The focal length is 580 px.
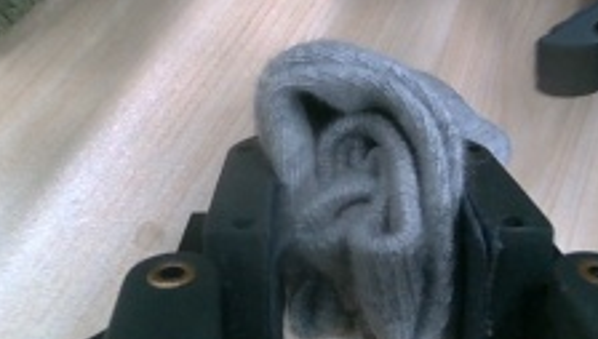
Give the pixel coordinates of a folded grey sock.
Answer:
(372,185)

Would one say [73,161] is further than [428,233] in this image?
Yes

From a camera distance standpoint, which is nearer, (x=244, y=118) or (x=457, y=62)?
(x=244, y=118)

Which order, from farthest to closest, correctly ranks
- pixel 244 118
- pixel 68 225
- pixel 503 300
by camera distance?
pixel 244 118 > pixel 68 225 > pixel 503 300

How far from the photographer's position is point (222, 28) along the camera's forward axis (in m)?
0.15

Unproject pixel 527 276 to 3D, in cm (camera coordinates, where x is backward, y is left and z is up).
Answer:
(-6.6, -2.6, -1.2)

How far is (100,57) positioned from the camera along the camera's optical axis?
0.430ft

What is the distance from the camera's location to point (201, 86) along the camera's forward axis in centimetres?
13.9

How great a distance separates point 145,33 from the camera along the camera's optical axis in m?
0.14

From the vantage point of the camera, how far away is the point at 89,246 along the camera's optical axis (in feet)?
0.38

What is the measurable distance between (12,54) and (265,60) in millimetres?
59

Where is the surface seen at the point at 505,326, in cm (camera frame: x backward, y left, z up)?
(-6.8, -2.4, -1.8)

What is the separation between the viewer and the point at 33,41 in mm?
126

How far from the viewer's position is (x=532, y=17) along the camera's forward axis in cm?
20.0

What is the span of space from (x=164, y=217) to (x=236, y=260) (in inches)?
2.34

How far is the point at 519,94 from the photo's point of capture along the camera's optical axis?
183 mm

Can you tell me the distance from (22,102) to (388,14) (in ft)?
0.34

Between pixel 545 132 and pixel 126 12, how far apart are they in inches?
5.12
